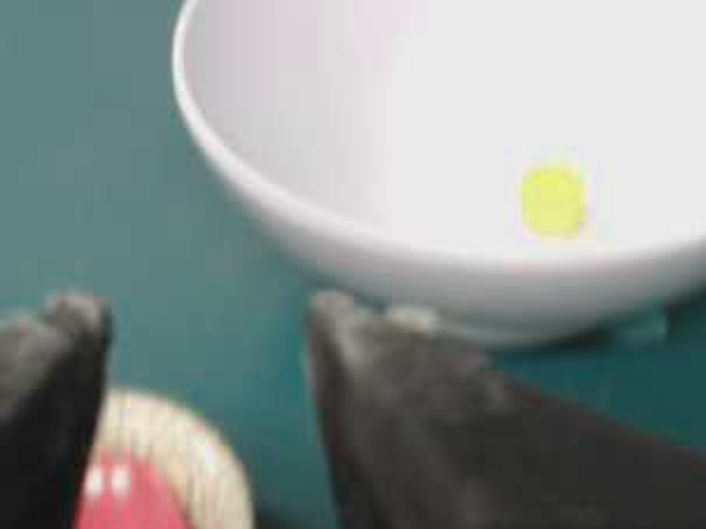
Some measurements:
Which has the lower depth value, the surface at (576, 339) or the surface at (623, 287)?
=> surface at (623, 287)
Tell me how far into the scene the surface at (637, 196) sits, measured from the camera. In centimeters, please. A rough figure will do. Number only.
=> 38
Let me know the depth of the surface at (308, 40). In centimeters, please. A rough figure will do. Number only.
=> 39
What's the z-distance of the surface at (464, 199) from the camera (centimeters)? A rough figure will do. Number only.
=> 39
In this picture, how far from the camera is the surface at (483, 124) (centimeters)? A rough figure will do. Number only.
=> 40
